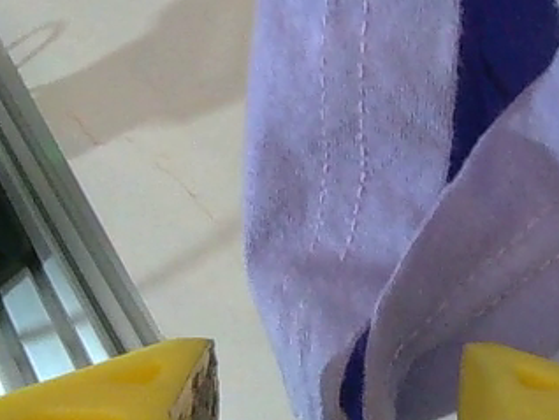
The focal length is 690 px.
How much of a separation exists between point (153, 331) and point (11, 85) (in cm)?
22.7

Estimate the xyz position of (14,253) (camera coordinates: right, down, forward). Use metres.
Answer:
(-0.154, 0.024, 0.421)

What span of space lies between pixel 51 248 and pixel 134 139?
80mm

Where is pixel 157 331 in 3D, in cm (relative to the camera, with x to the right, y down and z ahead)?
(-6.3, 6.3, 37.8)

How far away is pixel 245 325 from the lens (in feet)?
1.169

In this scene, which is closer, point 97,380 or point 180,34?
point 97,380

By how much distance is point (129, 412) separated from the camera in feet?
0.246

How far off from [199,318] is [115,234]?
78 millimetres

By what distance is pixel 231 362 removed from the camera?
351 millimetres

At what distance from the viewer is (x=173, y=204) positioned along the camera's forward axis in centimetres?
40.0

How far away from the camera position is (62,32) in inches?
19.46

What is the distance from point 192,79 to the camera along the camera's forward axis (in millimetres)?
432

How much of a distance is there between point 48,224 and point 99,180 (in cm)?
4.1

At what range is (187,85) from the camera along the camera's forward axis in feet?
1.418

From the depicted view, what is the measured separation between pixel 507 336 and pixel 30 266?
1.185 feet

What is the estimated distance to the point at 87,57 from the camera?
475 mm

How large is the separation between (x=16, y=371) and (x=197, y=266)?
4.54 inches

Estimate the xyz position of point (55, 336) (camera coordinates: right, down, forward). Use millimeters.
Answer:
(-121, 68, 395)

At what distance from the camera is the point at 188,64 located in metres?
0.438
